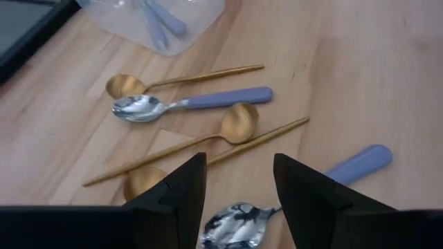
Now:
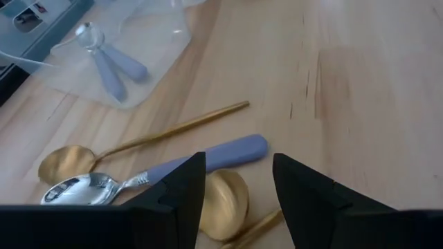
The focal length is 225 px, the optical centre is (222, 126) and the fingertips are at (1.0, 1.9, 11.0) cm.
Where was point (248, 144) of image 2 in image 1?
[260, 92]
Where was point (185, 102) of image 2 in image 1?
[216, 57]
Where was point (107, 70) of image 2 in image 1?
[153, 21]
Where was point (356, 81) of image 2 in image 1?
[340, 63]
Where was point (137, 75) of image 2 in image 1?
[178, 30]
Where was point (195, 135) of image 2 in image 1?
[223, 81]
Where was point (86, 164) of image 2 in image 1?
[140, 90]
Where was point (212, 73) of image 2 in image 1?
[239, 40]
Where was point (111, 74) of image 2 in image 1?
[156, 25]
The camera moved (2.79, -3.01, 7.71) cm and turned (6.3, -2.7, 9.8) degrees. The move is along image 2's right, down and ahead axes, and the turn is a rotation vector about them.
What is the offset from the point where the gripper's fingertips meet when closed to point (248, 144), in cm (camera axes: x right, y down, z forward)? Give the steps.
Match in image 1: (260, 92)
Lens distortion: small
With the camera's turn undone = (260, 92) rotated by (-6.3, 2.7, -9.8) degrees = (266, 110)
Shift in y = 110 - 144 = -34 px
Pixels from centre = 110 - 126 = -16 px
Depth = (focal length × move down - pixels from centre × move ahead) / shift = (225 × (-3.01) - (-16) × 7.71) / (-34) = (-677.25 - (-123.36)) / (-34) = -553.89 / (-34) = 16.3 cm
Right of the camera = (x - centre x) × depth / focal length = (248 - 222) × 16.3 / 225 = 1.9 cm
Down from the camera = (y - centre y) × depth / focal length = (144 - 126) × 16.3 / 225 = 1.3 cm
From the fingertips = (right, down, depth) - fingertips = (1.9, 1.3, 16.3) - (1.0, 1.9, 11.0) = (0.9, -0.6, 5.3) cm
Between the fingers? no
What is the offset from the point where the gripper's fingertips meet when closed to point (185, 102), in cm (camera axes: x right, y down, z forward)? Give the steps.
Match in image 1: (216, 57)
Lens distortion: small
With the camera's turn undone = (216, 57) rotated by (-6.3, 2.7, -9.8) degrees = (217, 84)
Shift in x = 217 - 185 = 32 px
Pixels from centre = 217 - 222 = -5 px
Depth = (focal length × move right - pixels from centre × move ahead) / shift = (225 × 2.79 - (-5) × 7.71) / 32 = (627.75 - (-38.55)) / 32 = 666.3 / 32 = 20.8 cm
Right of the camera = (x - centre x) × depth / focal length = (185 - 222) × 20.8 / 225 = -3.4 cm
Down from the camera = (y - centre y) × depth / focal length = (102 - 126) × 20.8 / 225 = -2.2 cm
From the fingertips = (right, down, depth) - fingertips = (-3.4, -2.2, 20.8) - (1.0, 1.9, 11.0) = (-4.4, -4.1, 9.8) cm
Between the fingers? no
